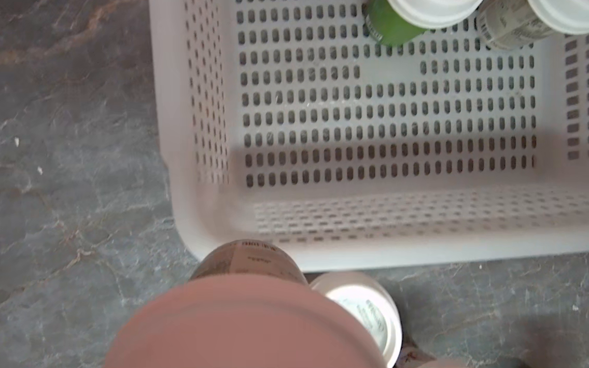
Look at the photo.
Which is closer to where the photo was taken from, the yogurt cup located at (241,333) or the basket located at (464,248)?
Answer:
The yogurt cup
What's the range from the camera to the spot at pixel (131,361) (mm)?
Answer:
59 millimeters
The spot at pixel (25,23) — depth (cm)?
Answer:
26.9 centimeters
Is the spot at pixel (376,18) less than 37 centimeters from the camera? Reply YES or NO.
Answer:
YES
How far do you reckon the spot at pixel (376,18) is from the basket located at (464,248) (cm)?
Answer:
17.2 centimeters
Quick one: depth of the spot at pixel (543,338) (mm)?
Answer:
343 millimeters
